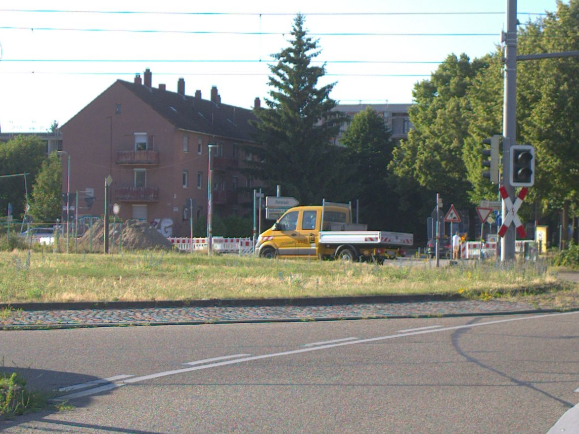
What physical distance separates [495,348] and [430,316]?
4.85m

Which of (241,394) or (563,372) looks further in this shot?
(563,372)

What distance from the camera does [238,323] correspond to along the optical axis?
2226 cm

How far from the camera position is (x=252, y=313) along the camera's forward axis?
77.1ft

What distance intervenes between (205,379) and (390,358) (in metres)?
3.45

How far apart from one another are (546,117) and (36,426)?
60.6 m

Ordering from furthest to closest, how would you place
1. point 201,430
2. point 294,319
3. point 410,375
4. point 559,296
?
point 559,296 > point 294,319 > point 410,375 > point 201,430

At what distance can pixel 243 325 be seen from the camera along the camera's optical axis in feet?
72.1

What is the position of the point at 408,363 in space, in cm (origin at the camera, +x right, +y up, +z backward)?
(123, -150, -1751)

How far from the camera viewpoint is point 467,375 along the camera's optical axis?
1662cm

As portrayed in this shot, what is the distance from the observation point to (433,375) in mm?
16476

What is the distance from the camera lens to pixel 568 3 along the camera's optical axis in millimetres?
74182

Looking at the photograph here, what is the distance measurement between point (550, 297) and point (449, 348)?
11.6 m

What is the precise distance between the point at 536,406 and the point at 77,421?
4246 mm

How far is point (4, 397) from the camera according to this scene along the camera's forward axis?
38.8ft

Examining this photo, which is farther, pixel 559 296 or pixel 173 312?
pixel 559 296

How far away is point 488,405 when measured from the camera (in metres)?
14.2

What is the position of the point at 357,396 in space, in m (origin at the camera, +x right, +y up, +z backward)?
(0.58, -1.51, -14.42)

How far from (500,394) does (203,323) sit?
740 centimetres

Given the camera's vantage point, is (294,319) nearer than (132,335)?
No

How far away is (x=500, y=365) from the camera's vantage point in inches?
700

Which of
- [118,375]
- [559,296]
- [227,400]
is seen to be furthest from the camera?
[559,296]

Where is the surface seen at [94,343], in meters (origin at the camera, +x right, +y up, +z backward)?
(-2.16, -1.40, -18.74)
